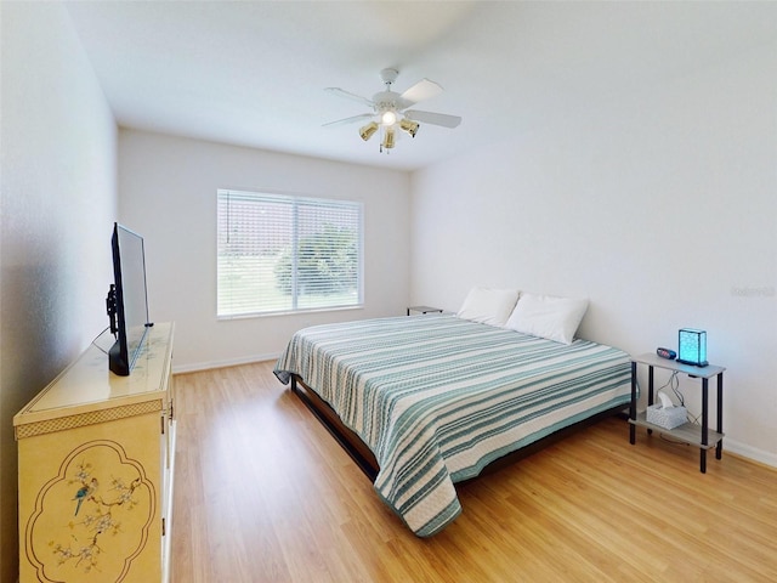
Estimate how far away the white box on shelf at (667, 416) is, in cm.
234.6
